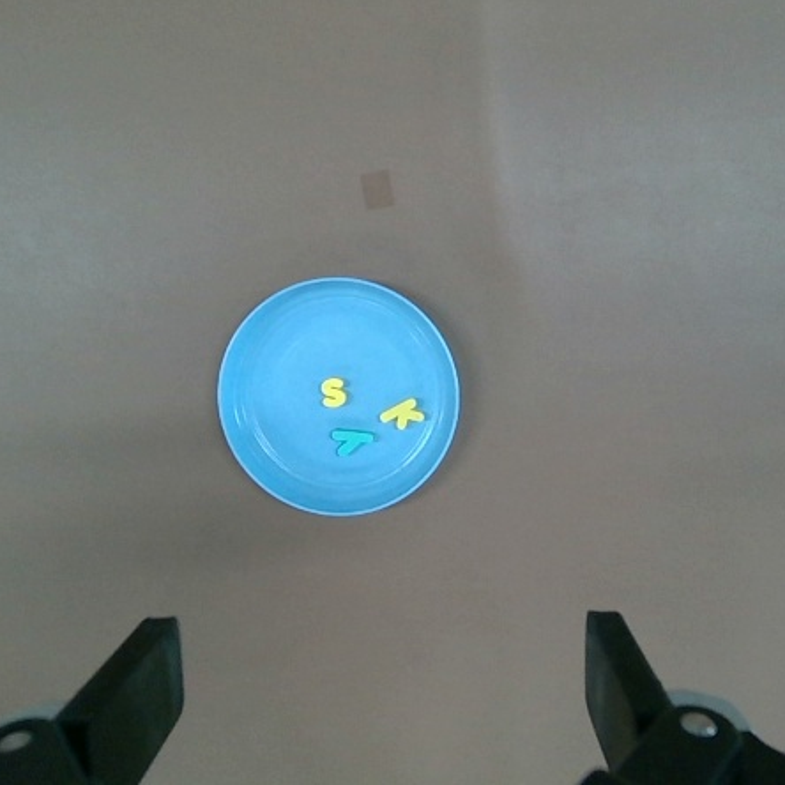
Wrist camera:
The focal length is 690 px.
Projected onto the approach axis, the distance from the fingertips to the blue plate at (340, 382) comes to 16.3 inches.
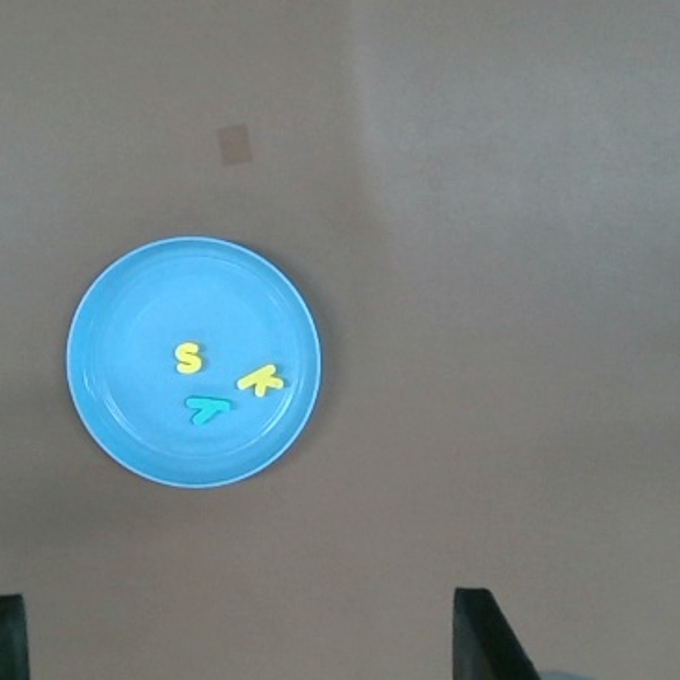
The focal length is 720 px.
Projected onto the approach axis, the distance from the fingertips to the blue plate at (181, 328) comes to 16.4 inches.
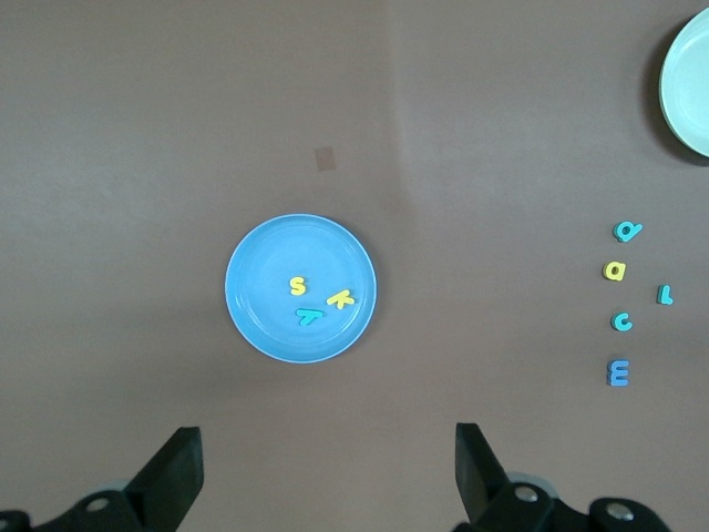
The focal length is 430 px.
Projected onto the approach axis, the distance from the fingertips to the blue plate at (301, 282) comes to 16.3 inches.
